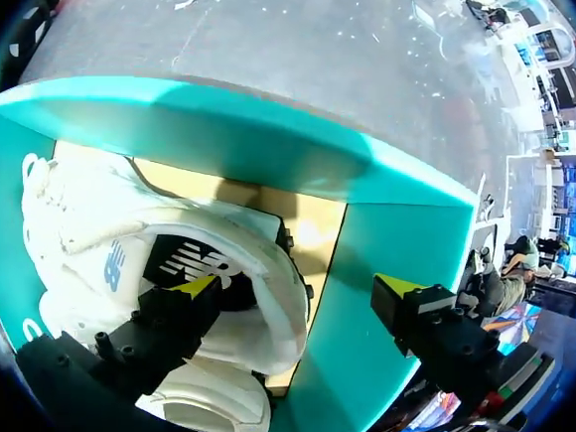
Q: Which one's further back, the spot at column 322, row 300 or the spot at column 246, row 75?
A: the spot at column 322, row 300
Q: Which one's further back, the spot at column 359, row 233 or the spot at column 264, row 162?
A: the spot at column 359, row 233
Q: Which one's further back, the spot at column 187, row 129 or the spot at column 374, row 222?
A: the spot at column 374, row 222
